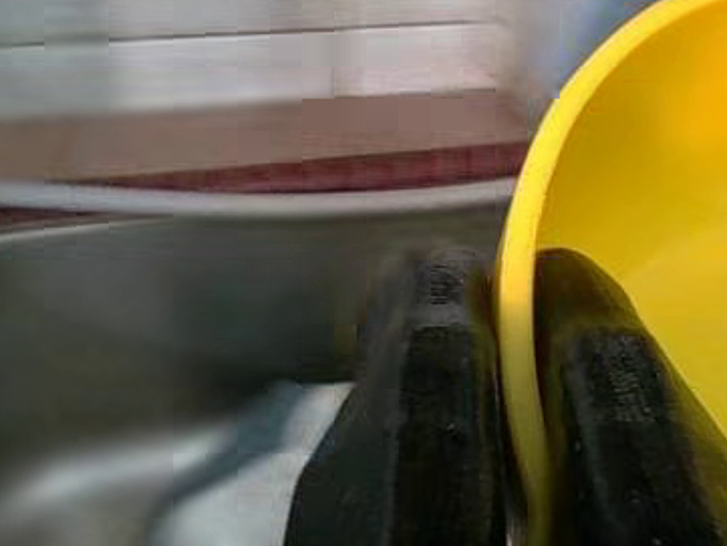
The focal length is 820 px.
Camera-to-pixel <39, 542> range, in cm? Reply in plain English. The camera is separated from pixel <39, 542> by 39.0 cm.
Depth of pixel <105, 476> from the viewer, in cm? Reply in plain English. The z-distance from the camera to pixel <105, 476> is 40.3 cm.
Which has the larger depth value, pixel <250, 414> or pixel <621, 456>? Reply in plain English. Of pixel <250, 414> and pixel <621, 456>, the more remote from the camera is pixel <250, 414>.
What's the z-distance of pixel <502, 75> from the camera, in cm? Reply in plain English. The z-distance from the camera to pixel <502, 75> is 40.3 cm.
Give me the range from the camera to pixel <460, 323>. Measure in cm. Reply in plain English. Along the camera's viewing axis, pixel <460, 323> is 7.5 cm out.
